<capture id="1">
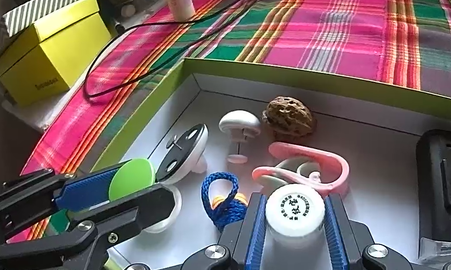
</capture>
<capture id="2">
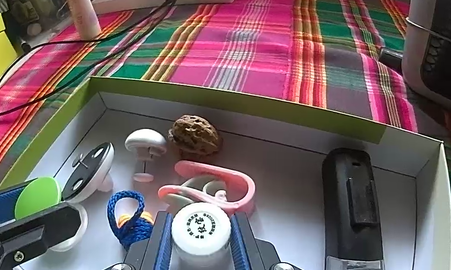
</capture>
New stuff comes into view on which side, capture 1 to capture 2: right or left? Right
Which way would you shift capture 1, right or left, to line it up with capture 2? Left
